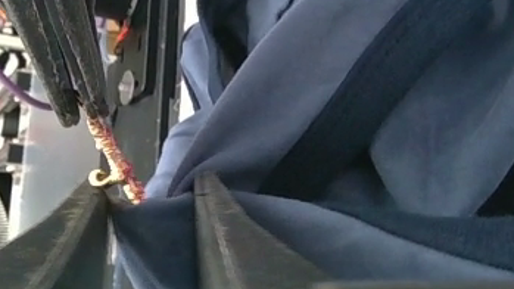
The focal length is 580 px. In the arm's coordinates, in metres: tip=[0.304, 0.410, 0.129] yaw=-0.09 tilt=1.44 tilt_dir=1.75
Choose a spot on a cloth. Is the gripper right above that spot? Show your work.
Cloth: pixel (388, 103)
Spot straight below the gripper: (451, 221)
Offset right in the picture ≈ 0.029 m (as if seen from straight overhead; perspective puts the point's pixel left of the landing spot)
Offset up in the picture ≈ 0.022 m
Picture right, in the arm's axes = (cos(yaw), sin(yaw)) = (cos(-0.09), sin(-0.09)) = (0.996, -0.090)
Picture up, in the arm's axes = (-sin(yaw), cos(yaw)) = (0.090, 0.996)
Move = offset right × picture right + offset up × picture up = 0.029 × (0.996, -0.090) + 0.022 × (0.090, 0.996) = (0.031, 0.019) m
Goal = tip + move = (0.304, 0.410) + (0.031, 0.019) = (0.335, 0.429) m
Length of the move = √(0.031² + 0.019²) = 0.036 m
Lined up (within 0.02 m)? 0.036 ≥ 0.02, so no
